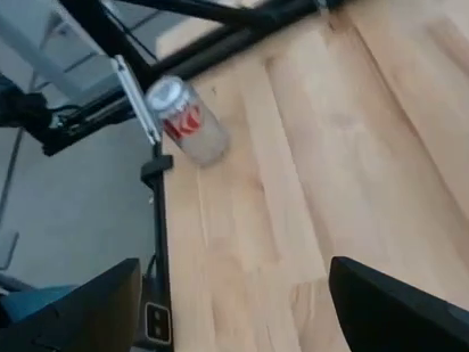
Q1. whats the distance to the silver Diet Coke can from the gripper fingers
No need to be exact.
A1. 39cm

